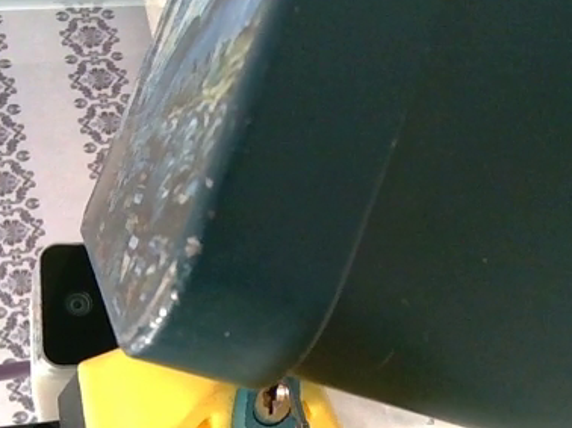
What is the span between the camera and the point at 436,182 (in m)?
0.072

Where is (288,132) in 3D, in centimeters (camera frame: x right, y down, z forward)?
(0.0, -0.8, 6.3)

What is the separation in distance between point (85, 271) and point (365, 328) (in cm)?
15.0

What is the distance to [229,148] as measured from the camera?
62 mm

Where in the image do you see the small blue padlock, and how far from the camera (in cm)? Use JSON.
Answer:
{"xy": [261, 425], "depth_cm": 11.6}

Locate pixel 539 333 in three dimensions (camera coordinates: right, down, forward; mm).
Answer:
(36, 17, 81)

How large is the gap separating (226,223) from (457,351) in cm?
3.7

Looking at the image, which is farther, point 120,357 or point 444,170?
point 120,357

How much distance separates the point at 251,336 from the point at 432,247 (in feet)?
0.082

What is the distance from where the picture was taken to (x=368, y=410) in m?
0.327

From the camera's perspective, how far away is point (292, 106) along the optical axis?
0.206 ft

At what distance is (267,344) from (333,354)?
1.2 cm

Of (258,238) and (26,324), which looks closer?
(258,238)

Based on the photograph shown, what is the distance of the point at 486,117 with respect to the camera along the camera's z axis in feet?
0.240

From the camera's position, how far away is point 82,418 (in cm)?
13.2

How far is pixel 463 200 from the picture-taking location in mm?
74

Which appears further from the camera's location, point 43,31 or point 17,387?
point 43,31

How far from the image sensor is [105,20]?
0.805 m
